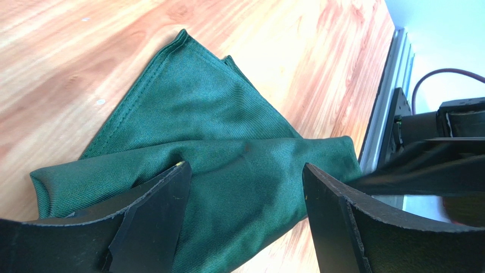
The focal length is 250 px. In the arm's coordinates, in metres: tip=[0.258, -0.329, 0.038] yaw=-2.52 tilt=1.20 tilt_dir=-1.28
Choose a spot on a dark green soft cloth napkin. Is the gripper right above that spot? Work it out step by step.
Dark green soft cloth napkin: at (228, 142)
Where the gripper would land: (216, 172)
Gap right in the image ≈ 0.009 m
Gap up in the image ≈ 0.023 m
Image right, in the arm's axes = (cos(yaw), sin(yaw)) = (cos(-2.52), sin(-2.52)) = (-0.813, -0.582)
Image up, in the arm's axes = (-sin(yaw), cos(yaw)) = (0.582, -0.813)
Move = gap right · image right + gap up · image up = 0.009 · (-0.813, -0.582) + 0.023 · (0.582, -0.813) = (0.006, -0.024) m
New position = tip + move = (0.258, -0.329) + (0.006, -0.024) = (0.264, -0.353) m
Length of the move = √(0.006² + (-0.024)²) = 0.025 m
Lined up (within 0.02 m)? 0.025 ≥ 0.02, so no
